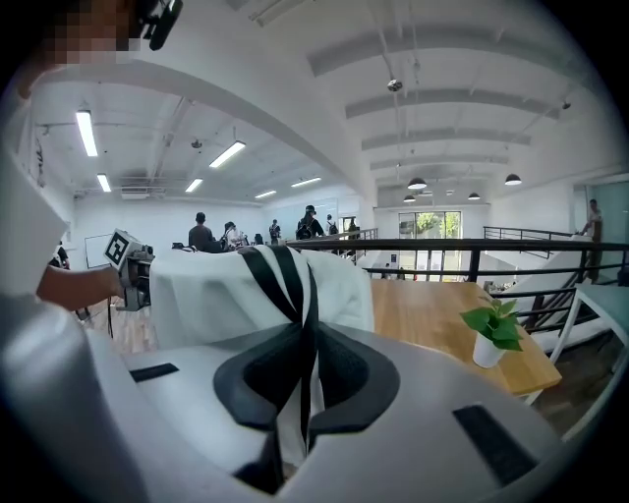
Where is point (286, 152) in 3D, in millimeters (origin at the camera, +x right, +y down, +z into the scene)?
(-817, -3031, 4202)

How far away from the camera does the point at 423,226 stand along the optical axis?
5597 millimetres

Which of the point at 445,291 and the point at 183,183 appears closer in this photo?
the point at 445,291

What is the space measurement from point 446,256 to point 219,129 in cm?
1033.8

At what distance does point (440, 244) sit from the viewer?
0.837 m

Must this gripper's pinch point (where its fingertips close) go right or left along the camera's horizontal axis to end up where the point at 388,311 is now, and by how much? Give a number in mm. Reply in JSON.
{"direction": "right", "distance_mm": 367}

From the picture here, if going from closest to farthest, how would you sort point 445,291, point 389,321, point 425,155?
point 389,321 → point 445,291 → point 425,155

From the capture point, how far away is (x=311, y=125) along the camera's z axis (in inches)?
63.21

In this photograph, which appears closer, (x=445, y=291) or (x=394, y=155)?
(x=445, y=291)

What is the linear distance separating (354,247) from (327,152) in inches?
65.43

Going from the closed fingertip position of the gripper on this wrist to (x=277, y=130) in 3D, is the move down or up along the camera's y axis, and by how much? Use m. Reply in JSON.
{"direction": "up", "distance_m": 1.248}

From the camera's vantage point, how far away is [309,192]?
6278mm

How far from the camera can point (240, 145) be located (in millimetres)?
2300

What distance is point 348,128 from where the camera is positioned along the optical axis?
3137mm

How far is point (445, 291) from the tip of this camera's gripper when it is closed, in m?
1.060

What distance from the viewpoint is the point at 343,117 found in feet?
8.837

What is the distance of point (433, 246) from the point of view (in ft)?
2.845

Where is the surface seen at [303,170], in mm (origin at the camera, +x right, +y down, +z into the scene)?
(-362, -3099, 5504)

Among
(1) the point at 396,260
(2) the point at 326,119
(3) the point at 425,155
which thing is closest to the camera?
(2) the point at 326,119

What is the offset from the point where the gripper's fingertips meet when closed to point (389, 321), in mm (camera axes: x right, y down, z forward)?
(331, 255, 439)

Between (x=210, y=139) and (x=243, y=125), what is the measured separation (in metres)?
1.016

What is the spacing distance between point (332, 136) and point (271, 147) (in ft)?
8.013

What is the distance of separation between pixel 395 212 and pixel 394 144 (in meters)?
3.398

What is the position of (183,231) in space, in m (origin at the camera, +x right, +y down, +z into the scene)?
(-5.287, -0.698, 4.955)

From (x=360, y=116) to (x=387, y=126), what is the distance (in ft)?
2.933

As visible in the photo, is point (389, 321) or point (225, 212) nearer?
point (389, 321)

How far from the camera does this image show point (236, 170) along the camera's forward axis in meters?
4.880
